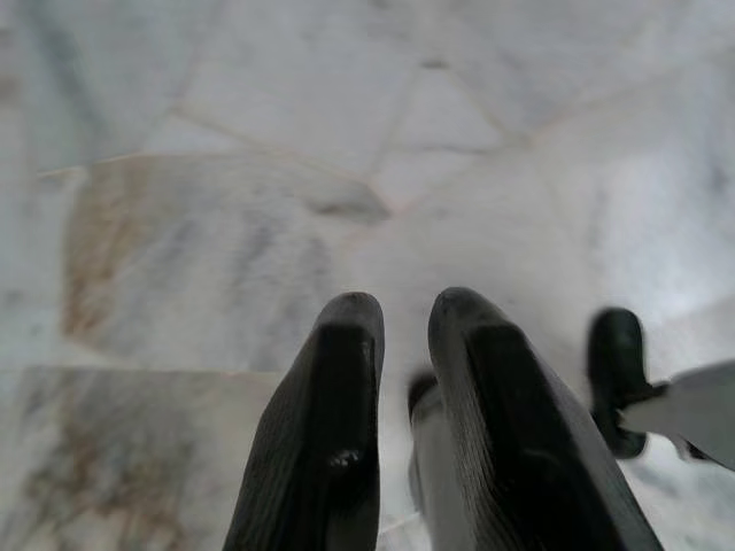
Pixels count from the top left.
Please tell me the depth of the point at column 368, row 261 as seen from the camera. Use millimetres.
~677 millimeters.
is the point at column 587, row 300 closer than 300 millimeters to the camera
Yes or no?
No.
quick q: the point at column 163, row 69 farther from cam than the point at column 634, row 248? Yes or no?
Yes.
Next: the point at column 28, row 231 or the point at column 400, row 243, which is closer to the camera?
The point at column 400, row 243.
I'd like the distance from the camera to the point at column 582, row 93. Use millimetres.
~672 millimeters.
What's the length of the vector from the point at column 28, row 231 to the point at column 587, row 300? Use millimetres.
~935 millimeters.
